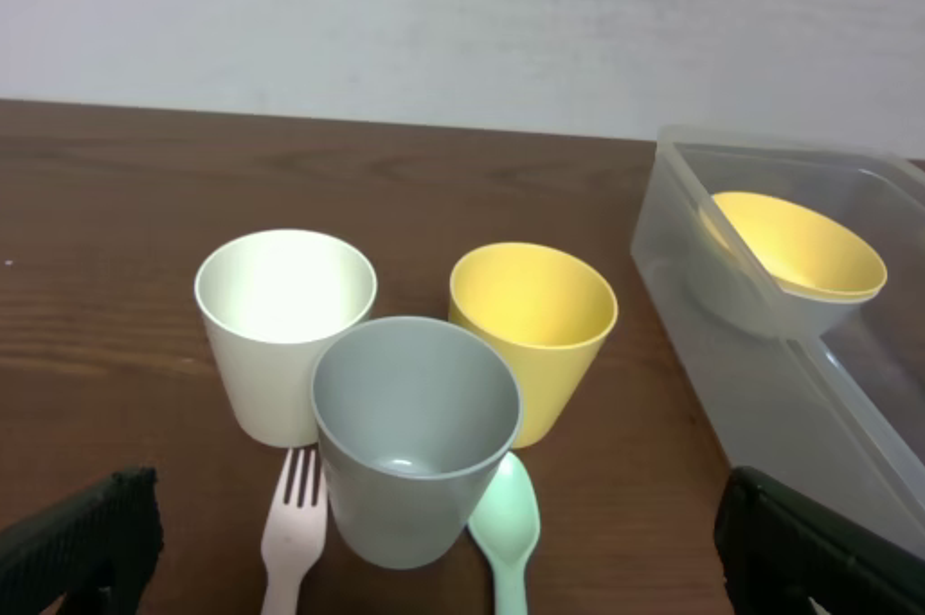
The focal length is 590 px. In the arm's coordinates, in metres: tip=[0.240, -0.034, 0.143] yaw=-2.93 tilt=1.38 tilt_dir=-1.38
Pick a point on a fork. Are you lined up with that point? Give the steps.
Fork: pixel (296, 518)
Spot straight below the gripper: below the picture
Error right in the picture ~ -0.040 m
Error up in the picture ~ 0.085 m
Picture right, in the arm's axes = (cos(yaw), sin(yaw)) = (cos(-2.93), sin(-2.93)) = (-0.978, -0.210)
Picture up, in the arm's axes = (-sin(yaw), cos(yaw)) = (0.210, -0.978)
Move = error right * picture right + error up * picture up = -0.040 * (-0.978, -0.210) + 0.085 * (0.210, -0.978) = (0.057, -0.075) m
Target = tip + move = (0.240, -0.034) + (0.057, -0.075) = (0.297, -0.109) m
Distance to move = sqrt(0.057**2 + (-0.075)**2) = 0.094 m
Lined up (within 0.02 m)? 0.094 >= 0.02, so no
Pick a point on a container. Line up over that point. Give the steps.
Container: pixel (852, 405)
Spot straight below the gripper: below the picture
Error right in the picture ~ 0.166 m
Error up in the picture ~ 0.091 m
Picture right, in the arm's axes = (cos(yaw), sin(yaw)) = (cos(-2.93), sin(-2.93)) = (-0.978, -0.210)
Picture up, in the arm's axes = (-sin(yaw), cos(yaw)) = (0.210, -0.978)
Move = error right * picture right + error up * picture up = 0.166 * (-0.978, -0.210) + 0.091 * (0.210, -0.978) = (-0.143, -0.124) m
Target = tip + move = (0.240, -0.034) + (-0.143, -0.124) = (0.097, -0.158) m
Distance to move = sqrt((-0.143)**2 + (-0.124)**2) = 0.189 m
Already lined up (within 0.02 m)? 0.189 >= 0.02, so no
